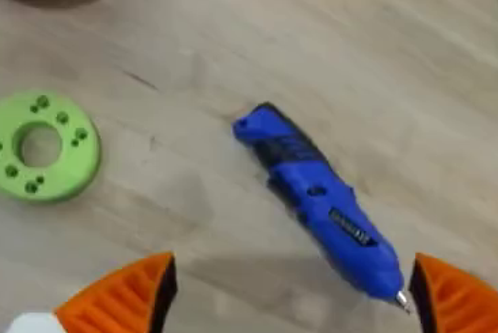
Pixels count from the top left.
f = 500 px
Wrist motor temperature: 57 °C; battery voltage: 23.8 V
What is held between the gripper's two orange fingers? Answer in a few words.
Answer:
Nothing is being held
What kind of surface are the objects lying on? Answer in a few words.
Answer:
A light wooden surface
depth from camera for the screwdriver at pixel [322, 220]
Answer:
41.8 centimetres
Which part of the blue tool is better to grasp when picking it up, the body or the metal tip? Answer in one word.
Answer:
Body
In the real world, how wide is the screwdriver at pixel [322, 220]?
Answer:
5.3 centimetres
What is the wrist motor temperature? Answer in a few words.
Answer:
57 °C
